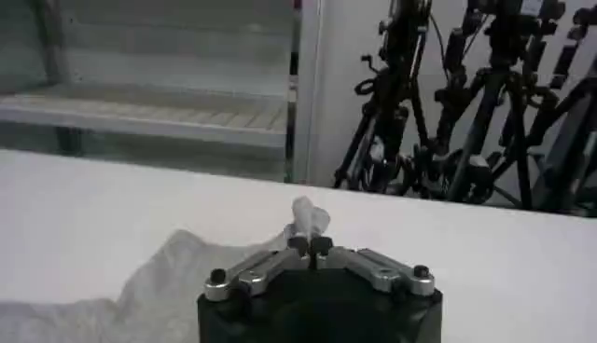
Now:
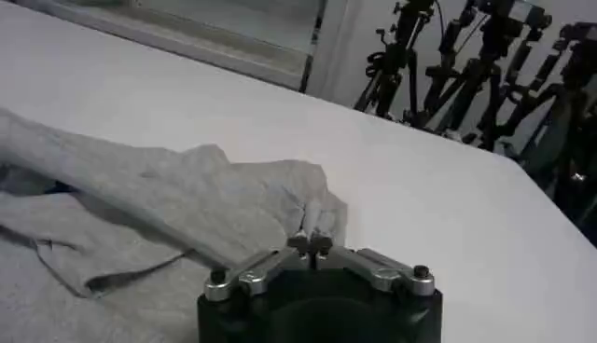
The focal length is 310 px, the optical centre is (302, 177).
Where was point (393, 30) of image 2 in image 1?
[381, 53]
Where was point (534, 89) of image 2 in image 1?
[556, 88]
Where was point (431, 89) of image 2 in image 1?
[443, 115]
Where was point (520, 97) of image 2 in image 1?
[540, 99]
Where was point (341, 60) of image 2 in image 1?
[323, 95]
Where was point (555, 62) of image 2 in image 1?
[574, 53]
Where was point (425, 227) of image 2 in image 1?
out of view
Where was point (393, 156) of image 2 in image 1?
[502, 310]
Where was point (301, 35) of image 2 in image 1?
[272, 78]
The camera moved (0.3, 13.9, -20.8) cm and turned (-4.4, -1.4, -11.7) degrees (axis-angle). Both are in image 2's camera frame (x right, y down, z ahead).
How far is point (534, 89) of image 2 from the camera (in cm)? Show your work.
In image 1: (556, 88)
Lens distortion: small
Corrected for the turn = (556, 88) rotated by (4.4, 1.4, 11.7) degrees = (590, 117)
Shift in x = 590 - 534 = 56 px
Pixels from centre = 590 - 302 = 288 px
Depth = (focal length · move right - pixels from centre · move ahead) / shift = (310 · 0.3 - 288 · (-20.8)) / 56 = (93 - (-5990.4)) / 56 = 6083.4 / 56 = 108.6 cm
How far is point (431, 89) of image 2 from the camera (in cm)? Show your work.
In image 1: (443, 115)
Lens distortion: small
Corrected for the turn = (443, 115) rotated by (4.4, 1.4, 11.7) degrees = (467, 121)
Shift in x = 467 - 431 = 36 px
Pixels from centre = 467 - 302 = 165 px
Depth = (focal length · move right - pixels from centre · move ahead) / shift = (310 · 0.3 - 165 · (-20.8)) / 36 = (93 - (-3432)) / 36 = 3525 / 36 = 97.9 cm
